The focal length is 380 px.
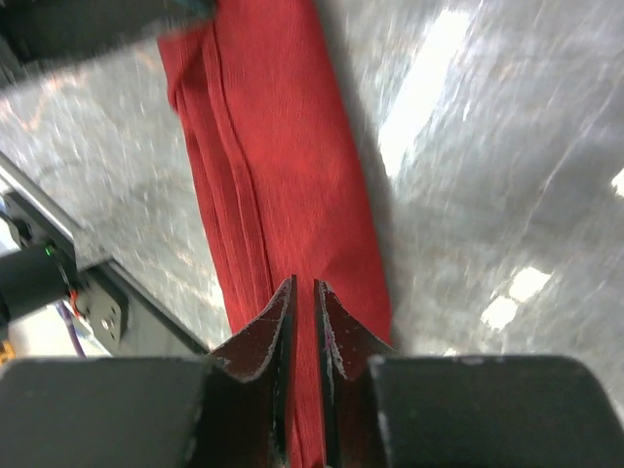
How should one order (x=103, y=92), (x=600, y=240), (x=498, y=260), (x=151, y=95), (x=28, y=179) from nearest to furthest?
1. (x=600, y=240)
2. (x=498, y=260)
3. (x=151, y=95)
4. (x=103, y=92)
5. (x=28, y=179)

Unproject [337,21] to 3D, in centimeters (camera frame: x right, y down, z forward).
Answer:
(1.1, -8.5, 15.0)

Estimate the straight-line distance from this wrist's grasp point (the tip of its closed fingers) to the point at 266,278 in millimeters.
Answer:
59

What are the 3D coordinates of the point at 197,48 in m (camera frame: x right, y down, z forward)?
(-0.053, -0.088, 0.178)

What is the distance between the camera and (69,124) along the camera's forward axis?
0.959 feet

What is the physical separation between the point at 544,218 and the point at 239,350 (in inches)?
4.58

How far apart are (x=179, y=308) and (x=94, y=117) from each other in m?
0.154

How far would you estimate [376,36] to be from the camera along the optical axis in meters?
0.144

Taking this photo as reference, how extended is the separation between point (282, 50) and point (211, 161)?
0.214 ft

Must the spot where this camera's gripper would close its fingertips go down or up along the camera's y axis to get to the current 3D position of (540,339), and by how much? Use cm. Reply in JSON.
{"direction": "down", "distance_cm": 2.1}

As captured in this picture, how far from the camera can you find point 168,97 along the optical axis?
19.9 centimetres

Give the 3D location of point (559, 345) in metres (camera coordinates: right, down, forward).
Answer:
(0.098, 0.043, 0.148)

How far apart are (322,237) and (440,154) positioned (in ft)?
0.203

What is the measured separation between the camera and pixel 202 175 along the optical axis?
19.9cm

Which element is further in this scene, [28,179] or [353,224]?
[28,179]

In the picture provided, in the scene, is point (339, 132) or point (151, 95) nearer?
point (339, 132)

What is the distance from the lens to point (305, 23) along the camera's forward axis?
0.490 ft

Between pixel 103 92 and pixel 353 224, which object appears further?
pixel 103 92

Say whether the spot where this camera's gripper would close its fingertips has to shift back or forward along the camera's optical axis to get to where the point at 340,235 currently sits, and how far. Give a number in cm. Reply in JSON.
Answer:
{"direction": "forward", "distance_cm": 2.2}

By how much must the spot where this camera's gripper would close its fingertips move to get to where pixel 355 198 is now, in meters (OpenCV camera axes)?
(0.022, -0.037, 0.017)

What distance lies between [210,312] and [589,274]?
0.747 feet

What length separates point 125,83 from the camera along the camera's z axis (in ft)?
0.776

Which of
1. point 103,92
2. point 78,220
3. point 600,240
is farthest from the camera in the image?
point 78,220

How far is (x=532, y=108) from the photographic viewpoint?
12.5 cm

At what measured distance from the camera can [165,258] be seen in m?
0.285

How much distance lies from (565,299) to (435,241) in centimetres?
5.1

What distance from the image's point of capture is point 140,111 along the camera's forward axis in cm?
23.8
